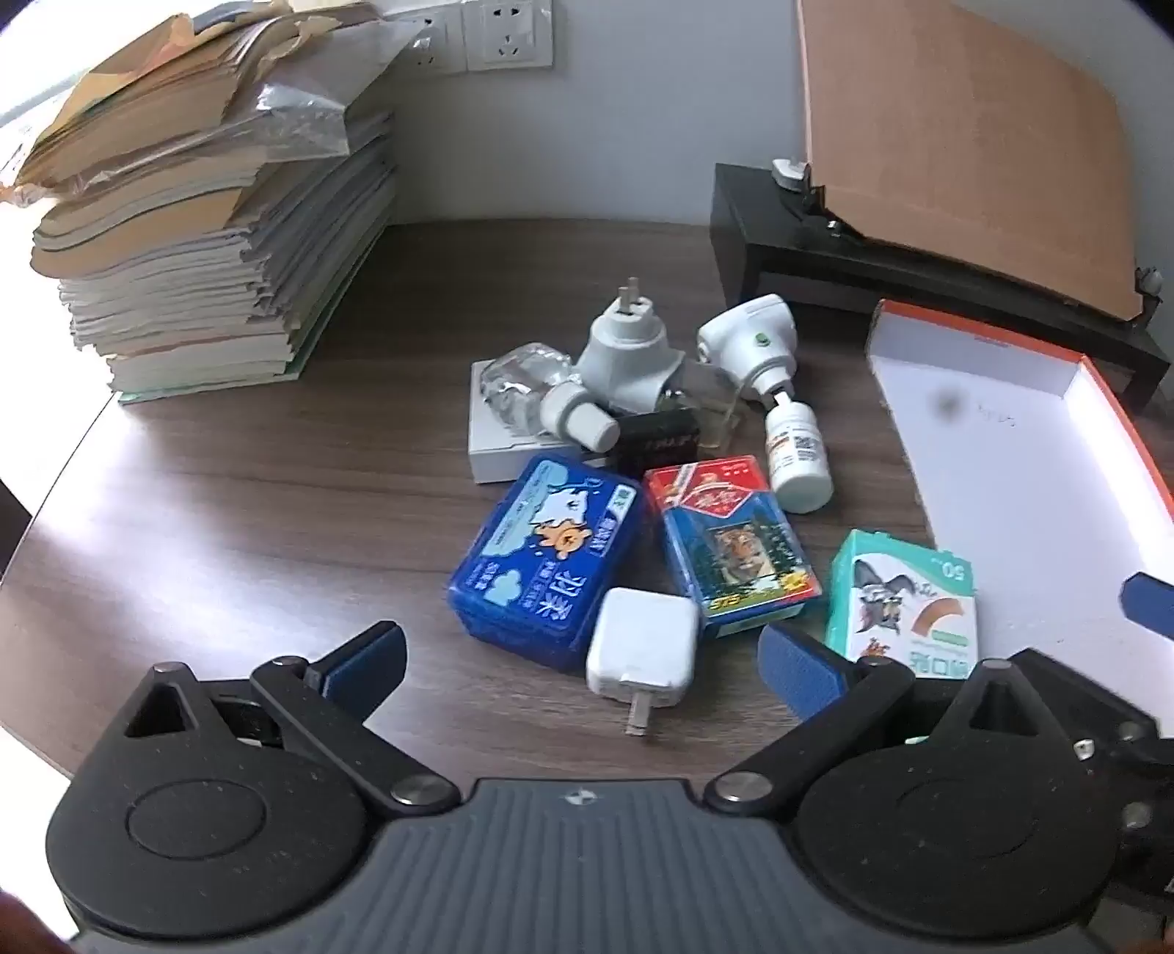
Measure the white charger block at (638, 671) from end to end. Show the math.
Actual size ≈ 5.8 cm
Opposite edges: (629, 733), (651, 592)
Apparent size = √((651 − 629)² + (733 − 592)²) = 143 px
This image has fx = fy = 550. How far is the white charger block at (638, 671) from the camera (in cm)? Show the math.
Distance = focal length × actual size ÷ apparent size = 550 × 5.8 ÷ 143 = 22.3 cm
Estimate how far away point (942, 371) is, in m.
0.356
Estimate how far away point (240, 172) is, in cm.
22.7
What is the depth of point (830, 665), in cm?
10.1
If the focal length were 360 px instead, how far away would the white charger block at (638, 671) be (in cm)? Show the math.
Distance = focal length × actual size ÷ apparent size = 360 × 5.8 ÷ 143 = 14.6 cm
